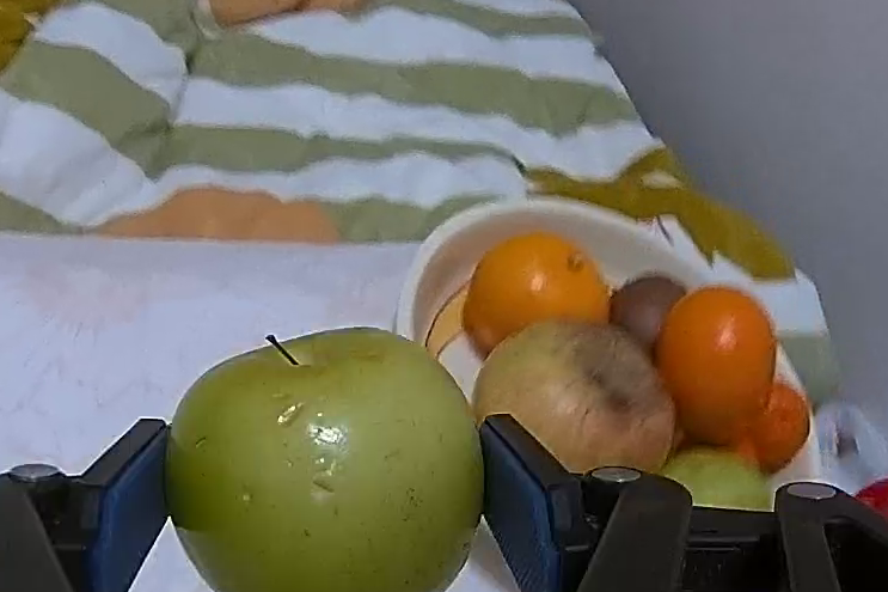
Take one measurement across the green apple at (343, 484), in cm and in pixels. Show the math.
True size ≈ 4.8 cm
Edge pixels: (177, 527), (479, 450)
Size in pixels = √((479 − 177)² + (527 − 450)²) = 312 px
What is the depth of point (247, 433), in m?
0.127
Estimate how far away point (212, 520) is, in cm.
12.7
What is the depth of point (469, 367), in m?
0.360
